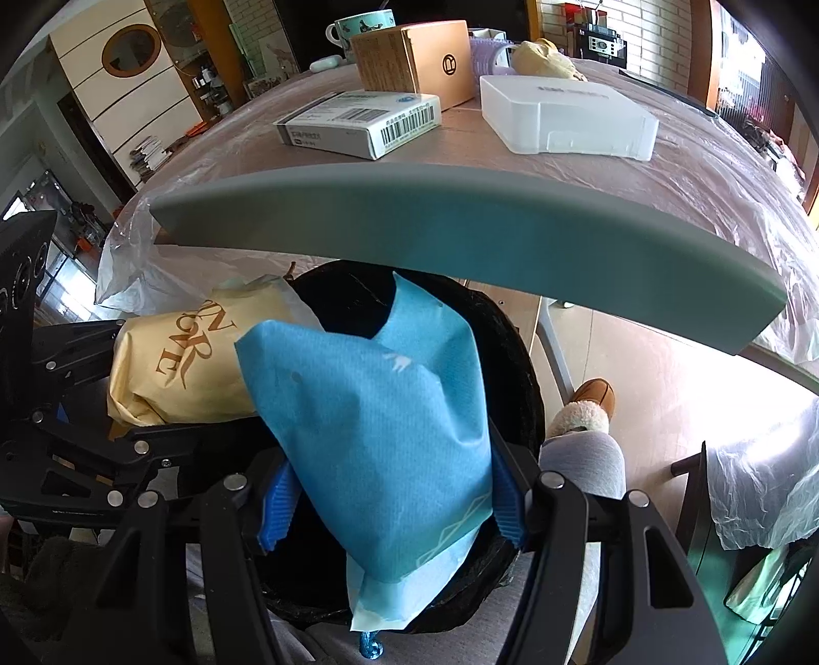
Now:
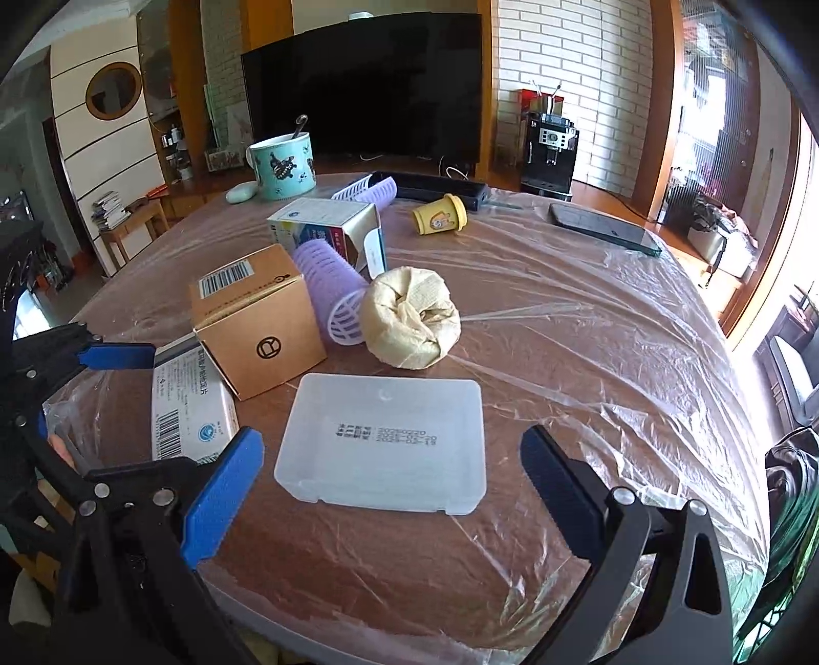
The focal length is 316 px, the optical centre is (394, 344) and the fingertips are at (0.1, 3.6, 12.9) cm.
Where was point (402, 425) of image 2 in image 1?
[582, 91]
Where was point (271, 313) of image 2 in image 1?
[453, 37]
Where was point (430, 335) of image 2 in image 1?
[575, 74]
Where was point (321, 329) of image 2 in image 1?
[475, 74]
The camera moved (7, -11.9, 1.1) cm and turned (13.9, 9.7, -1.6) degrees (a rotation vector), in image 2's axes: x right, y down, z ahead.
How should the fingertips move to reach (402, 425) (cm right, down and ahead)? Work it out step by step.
In image 1: (582, 91)
Lens distortion: too large to triangulate
Depth by eye ≈ 11.7 cm
Right of the camera = (x - centre x) × depth / focal length = (402 - 394) × 11.7 / 316 = 0.3 cm
Down from the camera = (y - centre y) × depth / focal length = (425 - 344) × 11.7 / 316 = 3.0 cm
From the fingertips = (right, down, depth) - fingertips = (0.3, 3.0, 11.7) - (0.1, 3.6, 12.9) = (0.2, -0.6, -1.2) cm
Would closing now pinch that exact spot? yes
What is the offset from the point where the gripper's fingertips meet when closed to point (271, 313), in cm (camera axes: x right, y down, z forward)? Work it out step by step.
In image 1: (453, 37)
Lens distortion: too large to triangulate
Depth by eye ≈ 13.5 cm
Right of the camera ≈ -5.6 cm
Down from the camera ≈ -1.4 cm
From the fingertips = (right, down, depth) - fingertips = (-5.6, -1.4, 13.5) - (0.1, 3.6, 12.9) = (-5.7, -5.0, 0.6) cm
Would closing now pinch that exact spot? no
